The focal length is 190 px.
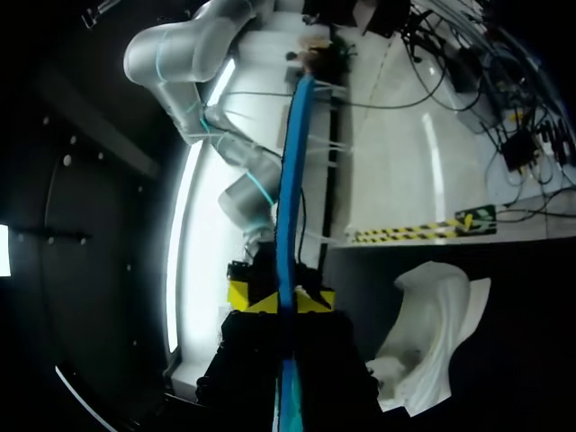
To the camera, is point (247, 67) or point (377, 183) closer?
point (377, 183)

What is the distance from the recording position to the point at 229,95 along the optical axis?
3.325 m

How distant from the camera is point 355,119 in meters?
2.496

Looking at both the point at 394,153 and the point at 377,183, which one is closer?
the point at 394,153

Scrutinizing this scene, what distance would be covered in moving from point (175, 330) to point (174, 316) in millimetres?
298

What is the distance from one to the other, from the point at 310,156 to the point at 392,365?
3.453m

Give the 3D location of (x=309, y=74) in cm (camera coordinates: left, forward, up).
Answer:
(-40.0, 292.6, 289.8)

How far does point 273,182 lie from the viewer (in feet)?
1.361

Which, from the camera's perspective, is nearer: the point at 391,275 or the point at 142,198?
the point at 391,275

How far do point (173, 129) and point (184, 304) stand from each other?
129.46 inches

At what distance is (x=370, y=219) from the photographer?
191.1 centimetres

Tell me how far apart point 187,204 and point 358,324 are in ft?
10.807

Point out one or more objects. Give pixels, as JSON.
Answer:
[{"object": "insole", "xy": [288, 179]}, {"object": "shoe", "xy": [433, 336]}]

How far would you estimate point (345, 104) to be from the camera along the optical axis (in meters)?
2.965

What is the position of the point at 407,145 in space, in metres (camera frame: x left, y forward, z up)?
(-1.023, 1.319, 0.653)

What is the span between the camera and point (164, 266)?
7.821ft

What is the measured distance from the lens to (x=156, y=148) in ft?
8.321

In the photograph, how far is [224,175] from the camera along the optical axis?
3.098m
